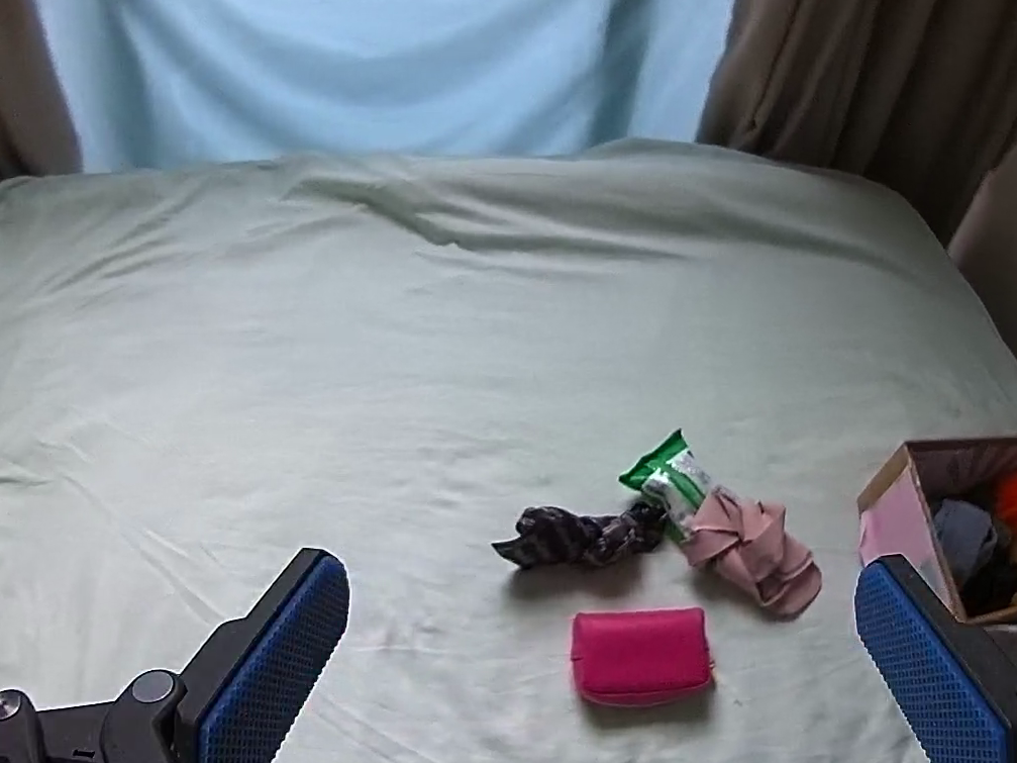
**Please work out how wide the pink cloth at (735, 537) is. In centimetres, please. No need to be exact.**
~7 centimetres.

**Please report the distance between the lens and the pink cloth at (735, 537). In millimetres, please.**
~482 millimetres.

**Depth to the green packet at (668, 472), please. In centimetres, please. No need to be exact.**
~52 centimetres.

